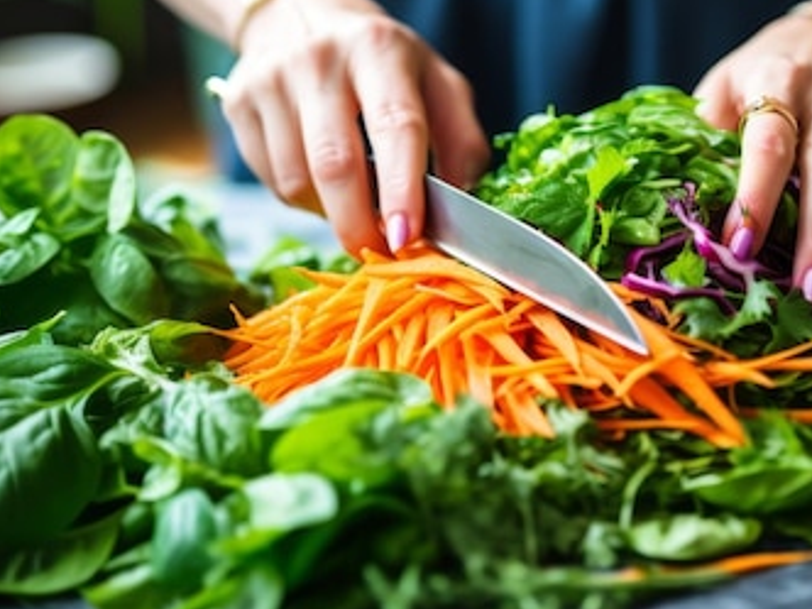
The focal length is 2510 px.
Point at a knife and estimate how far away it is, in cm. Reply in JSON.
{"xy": [527, 262], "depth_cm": 98.5}
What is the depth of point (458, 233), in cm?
102.8
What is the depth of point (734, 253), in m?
0.975
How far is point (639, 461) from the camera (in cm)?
92.5
